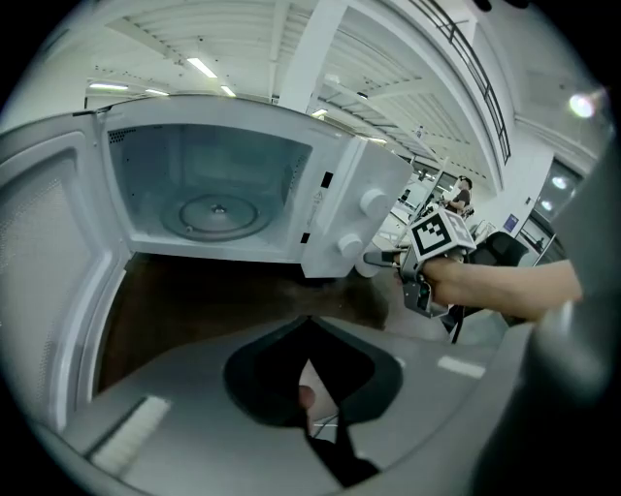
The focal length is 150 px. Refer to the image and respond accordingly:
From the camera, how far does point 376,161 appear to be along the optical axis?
0.154 meters

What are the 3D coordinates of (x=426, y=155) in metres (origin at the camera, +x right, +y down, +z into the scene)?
(1.538, -1.227, 1.411)

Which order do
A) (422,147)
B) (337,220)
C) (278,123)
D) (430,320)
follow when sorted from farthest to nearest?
(422,147), (430,320), (337,220), (278,123)

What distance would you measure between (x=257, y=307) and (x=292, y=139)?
23.0 cm

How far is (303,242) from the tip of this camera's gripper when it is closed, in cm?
15.5

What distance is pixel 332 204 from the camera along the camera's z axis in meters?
0.197

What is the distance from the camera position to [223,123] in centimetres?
11.5

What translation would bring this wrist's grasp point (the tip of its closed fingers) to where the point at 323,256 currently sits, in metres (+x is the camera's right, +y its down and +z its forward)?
(0.017, -0.041, 0.132)

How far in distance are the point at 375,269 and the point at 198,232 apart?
0.357m

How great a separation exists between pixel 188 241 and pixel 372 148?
289 mm

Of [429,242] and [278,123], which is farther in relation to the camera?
[429,242]

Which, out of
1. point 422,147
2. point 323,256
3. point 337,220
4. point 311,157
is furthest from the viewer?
point 422,147

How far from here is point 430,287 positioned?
19.3 cm

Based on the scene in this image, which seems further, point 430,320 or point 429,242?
point 430,320

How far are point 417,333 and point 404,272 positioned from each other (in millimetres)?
164

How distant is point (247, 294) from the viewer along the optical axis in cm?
21.3

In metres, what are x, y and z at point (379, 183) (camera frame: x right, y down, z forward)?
(0.095, -0.087, 0.174)

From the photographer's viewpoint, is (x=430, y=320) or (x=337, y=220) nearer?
(x=337, y=220)

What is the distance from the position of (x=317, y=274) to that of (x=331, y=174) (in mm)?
172

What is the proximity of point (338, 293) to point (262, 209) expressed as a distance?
0.844 ft

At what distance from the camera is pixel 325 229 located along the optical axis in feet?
0.701

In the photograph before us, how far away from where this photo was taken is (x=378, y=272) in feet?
1.217

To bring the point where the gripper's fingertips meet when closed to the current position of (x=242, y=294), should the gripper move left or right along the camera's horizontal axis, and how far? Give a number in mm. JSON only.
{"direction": "left", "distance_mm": 110}

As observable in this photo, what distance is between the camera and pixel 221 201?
0.314 m

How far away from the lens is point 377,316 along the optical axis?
0.845 ft

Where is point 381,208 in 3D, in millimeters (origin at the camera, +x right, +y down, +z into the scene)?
(102, -56, 188)

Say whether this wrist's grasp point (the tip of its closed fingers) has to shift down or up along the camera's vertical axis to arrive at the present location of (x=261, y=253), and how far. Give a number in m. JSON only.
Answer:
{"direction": "up", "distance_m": 0.046}
